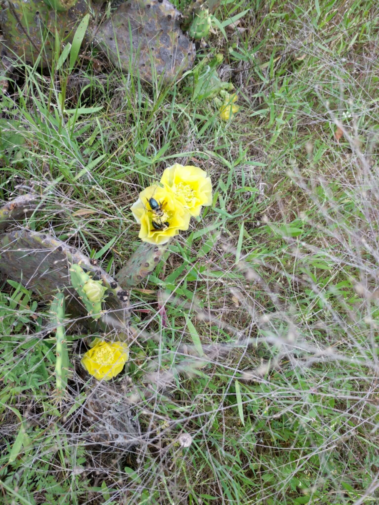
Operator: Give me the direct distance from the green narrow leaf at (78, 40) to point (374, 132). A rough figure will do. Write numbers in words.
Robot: fifty-five centimetres
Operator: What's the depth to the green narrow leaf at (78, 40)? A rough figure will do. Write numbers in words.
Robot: seventy-five centimetres
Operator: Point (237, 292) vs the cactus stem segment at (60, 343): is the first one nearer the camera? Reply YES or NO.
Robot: NO
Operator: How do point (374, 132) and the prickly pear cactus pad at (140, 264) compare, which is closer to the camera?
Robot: the prickly pear cactus pad at (140, 264)
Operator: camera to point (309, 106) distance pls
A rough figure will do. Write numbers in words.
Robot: ninety-eight centimetres
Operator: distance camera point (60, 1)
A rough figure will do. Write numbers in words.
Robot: seventy-four centimetres
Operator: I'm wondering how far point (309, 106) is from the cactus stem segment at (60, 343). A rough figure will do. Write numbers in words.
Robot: sixty-four centimetres
